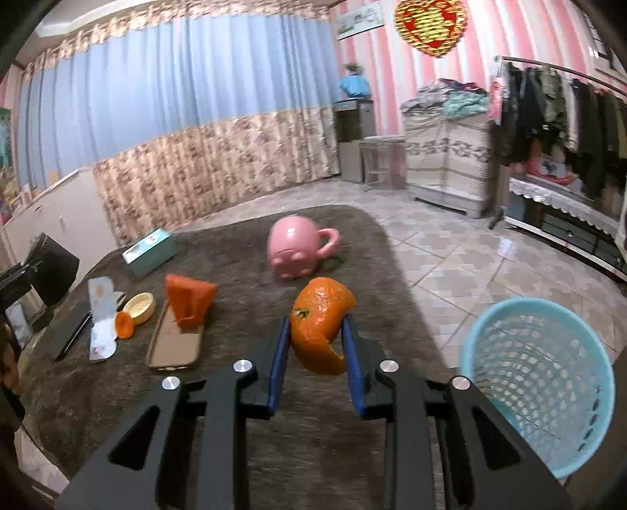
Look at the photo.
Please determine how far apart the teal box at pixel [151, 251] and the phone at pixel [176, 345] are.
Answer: It's about 257 millimetres.
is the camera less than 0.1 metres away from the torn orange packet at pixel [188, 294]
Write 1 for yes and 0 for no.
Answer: 0
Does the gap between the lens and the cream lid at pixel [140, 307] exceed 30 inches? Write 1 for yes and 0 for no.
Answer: 0
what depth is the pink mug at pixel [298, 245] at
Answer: 324 millimetres, roughly.
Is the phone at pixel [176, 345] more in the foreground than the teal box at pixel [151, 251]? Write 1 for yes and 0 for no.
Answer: 1
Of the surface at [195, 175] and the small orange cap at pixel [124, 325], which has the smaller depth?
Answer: That would be the small orange cap at pixel [124, 325].
